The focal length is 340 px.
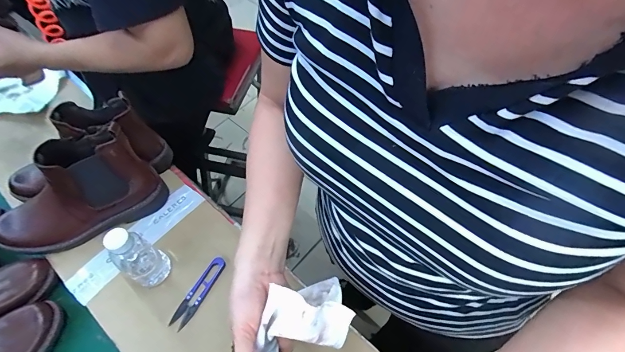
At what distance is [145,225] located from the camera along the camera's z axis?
613 mm

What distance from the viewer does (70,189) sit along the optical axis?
1.688ft

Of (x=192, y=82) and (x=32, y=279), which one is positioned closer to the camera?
(x=32, y=279)

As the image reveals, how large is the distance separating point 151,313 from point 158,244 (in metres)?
0.115

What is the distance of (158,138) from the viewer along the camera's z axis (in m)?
0.640

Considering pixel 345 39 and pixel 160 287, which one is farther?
pixel 160 287

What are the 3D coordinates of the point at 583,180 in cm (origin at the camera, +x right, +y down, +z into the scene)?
(13.7, 0.2, 17.4)

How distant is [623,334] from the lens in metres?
0.278

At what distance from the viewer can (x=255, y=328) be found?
1.160 feet

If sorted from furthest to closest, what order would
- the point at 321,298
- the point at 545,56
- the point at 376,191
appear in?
the point at 321,298
the point at 376,191
the point at 545,56

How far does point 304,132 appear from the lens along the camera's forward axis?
0.296 meters

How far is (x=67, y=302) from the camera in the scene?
57.2cm

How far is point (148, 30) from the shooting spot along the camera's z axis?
1.760 feet

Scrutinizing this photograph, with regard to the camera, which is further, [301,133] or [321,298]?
[321,298]

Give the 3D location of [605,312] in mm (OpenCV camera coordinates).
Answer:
(249, 116, 293)

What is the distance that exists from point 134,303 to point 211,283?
11.9cm

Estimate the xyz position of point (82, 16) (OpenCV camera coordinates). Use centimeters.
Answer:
(-42.2, -29.3, 63.3)

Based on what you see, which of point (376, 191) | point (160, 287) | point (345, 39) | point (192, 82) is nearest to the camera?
point (345, 39)

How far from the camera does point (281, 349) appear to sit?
14.76 inches

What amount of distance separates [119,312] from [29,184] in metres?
0.288

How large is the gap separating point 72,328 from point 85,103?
0.545 m

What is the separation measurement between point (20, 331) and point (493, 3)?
2.339 ft

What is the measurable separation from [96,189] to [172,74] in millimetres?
251
